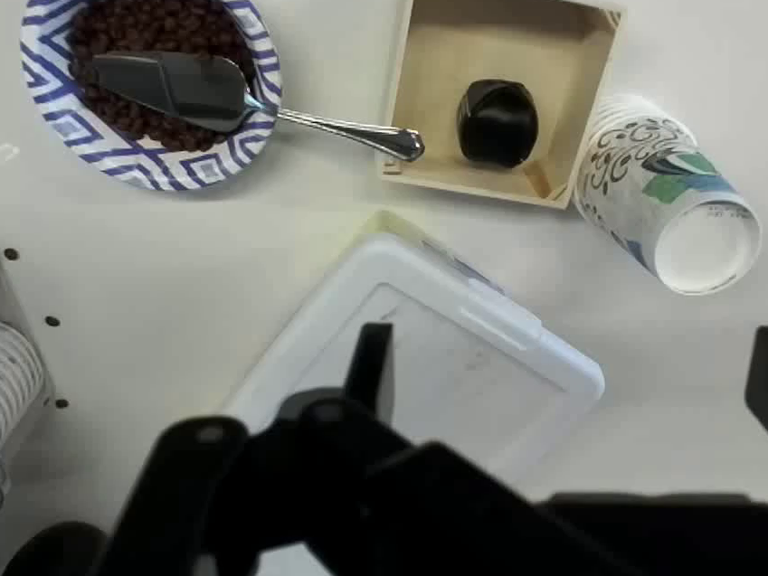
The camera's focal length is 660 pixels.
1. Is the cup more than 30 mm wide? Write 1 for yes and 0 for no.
1
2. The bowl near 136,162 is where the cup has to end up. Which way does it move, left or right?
Left
